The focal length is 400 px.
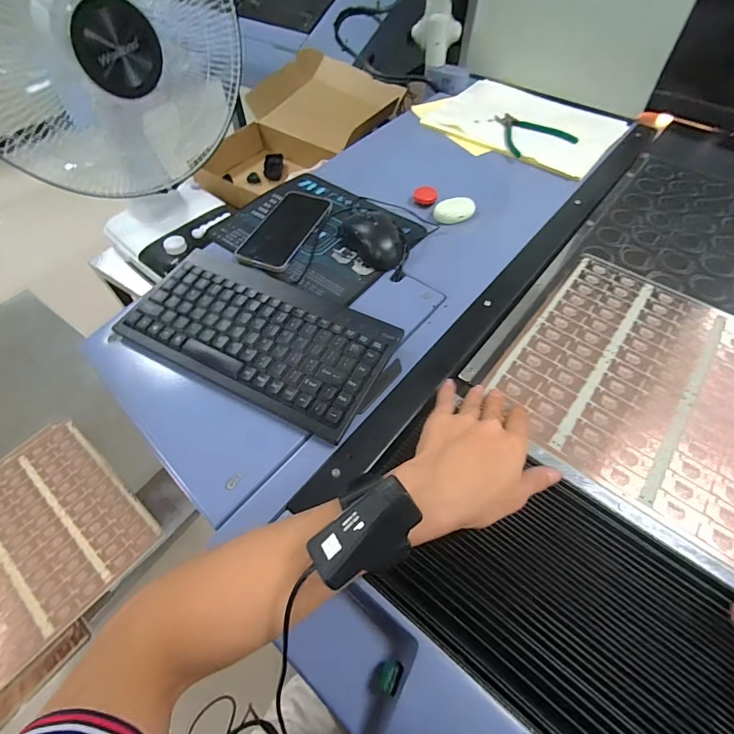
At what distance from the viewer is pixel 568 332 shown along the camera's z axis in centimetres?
46.5

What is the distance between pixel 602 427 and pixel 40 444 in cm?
84.5

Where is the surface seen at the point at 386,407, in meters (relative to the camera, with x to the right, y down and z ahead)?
(0.020, 0.041, 0.411)

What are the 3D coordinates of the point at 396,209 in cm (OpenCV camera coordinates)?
(4.7, -24.8, 63.3)

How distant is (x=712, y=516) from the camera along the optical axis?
13.69 inches

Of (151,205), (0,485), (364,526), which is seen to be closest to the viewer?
(364,526)

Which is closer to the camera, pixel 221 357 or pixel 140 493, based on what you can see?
pixel 221 357

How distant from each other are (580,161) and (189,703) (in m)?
0.983

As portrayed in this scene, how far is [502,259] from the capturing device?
1.770 ft

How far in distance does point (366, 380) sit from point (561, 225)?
39.6cm

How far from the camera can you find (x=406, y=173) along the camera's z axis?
0.673m

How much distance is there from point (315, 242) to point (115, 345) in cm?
27.8

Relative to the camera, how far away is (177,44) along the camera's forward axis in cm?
71.7

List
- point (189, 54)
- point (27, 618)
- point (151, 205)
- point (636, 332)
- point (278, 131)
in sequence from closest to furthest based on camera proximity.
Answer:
point (636, 332), point (27, 618), point (189, 54), point (151, 205), point (278, 131)

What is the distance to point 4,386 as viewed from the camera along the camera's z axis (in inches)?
31.15

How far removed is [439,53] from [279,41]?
0.892 m

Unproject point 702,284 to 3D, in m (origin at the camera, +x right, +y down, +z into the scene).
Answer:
(0.426, -0.105, 0.510)

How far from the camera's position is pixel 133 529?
606 millimetres

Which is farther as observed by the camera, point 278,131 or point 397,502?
point 278,131

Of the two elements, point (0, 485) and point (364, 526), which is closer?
point (364, 526)

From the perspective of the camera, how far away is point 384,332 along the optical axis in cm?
43.6

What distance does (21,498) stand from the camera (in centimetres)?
63.2

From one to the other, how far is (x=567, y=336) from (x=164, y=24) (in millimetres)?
832
